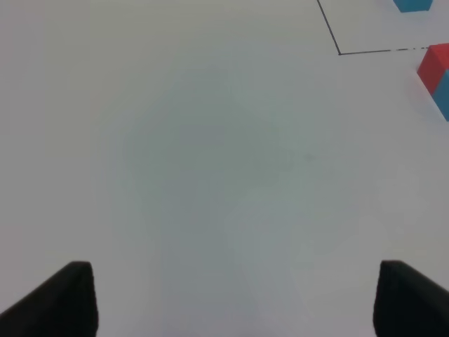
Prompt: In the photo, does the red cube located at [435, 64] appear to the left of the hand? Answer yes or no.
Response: no

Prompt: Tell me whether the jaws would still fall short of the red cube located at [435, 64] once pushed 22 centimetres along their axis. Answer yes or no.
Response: yes

